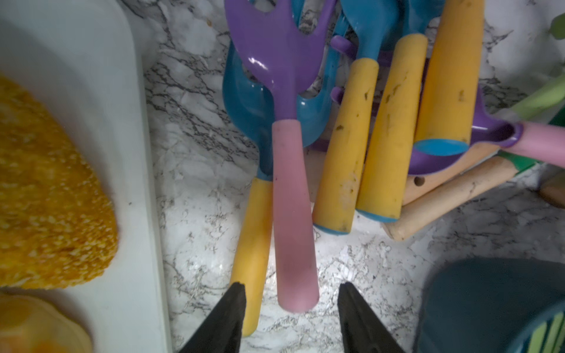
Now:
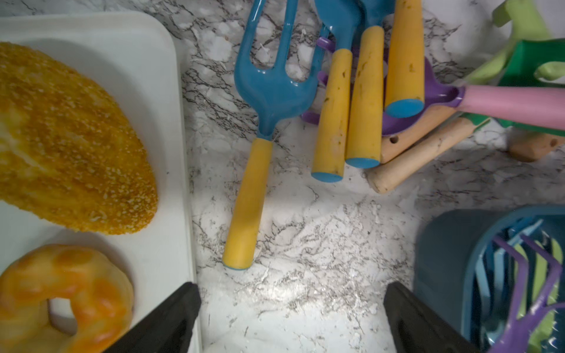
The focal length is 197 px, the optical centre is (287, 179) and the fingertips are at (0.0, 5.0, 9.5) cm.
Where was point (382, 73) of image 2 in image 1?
[417, 101]
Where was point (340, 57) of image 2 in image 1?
[364, 71]
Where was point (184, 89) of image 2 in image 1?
[150, 91]
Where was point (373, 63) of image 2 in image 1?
[409, 88]
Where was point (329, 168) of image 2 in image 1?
[335, 223]
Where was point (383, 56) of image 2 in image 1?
[422, 75]
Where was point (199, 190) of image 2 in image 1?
[173, 224]
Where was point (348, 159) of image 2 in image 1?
[360, 210]
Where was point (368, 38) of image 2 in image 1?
[406, 50]
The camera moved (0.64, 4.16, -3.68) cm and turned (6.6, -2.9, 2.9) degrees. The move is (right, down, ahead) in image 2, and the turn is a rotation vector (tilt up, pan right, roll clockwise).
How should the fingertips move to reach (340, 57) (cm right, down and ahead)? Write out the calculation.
Same point in image 1: (364, 71)
Lens distortion: small, but non-square pixels can throw off triangulation
Depth ≈ 16.2 cm
Right of the camera ≈ 4.4 cm
Down from the camera ≈ -9.4 cm
Offset = (right, down, depth) - fingertips = (4.4, -9.4, 16.2) - (0.0, 5.0, 9.5) = (4.4, -14.4, 6.7) cm
Would the fingertips close on that exact spot? no
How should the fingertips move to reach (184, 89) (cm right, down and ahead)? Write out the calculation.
Same point in image 1: (150, 91)
Lens distortion: small
Corrected for the turn = (150, 91) rotated by (-6.6, 2.9, -2.9) degrees = (166, 125)
Shift in y = 125 - 89 = 36 px
Pixels from centre = 125 - 179 = -54 px
Depth = (focal length * move down - pixels from centre * move ahead) / shift = (197 * 4.16 - (-54) * (-3.68)) / 36 = (819.52 - 198.72) / 36 = 620.8 / 36 = 17.2 cm
Right of the camera ≈ -9.0 cm
Down from the camera ≈ -7.4 cm
Offset = (right, down, depth) - fingertips = (-9.0, -7.4, 17.2) - (0.0, 5.0, 9.5) = (-9.0, -12.4, 7.7) cm
Would the fingertips close on that exact spot? no
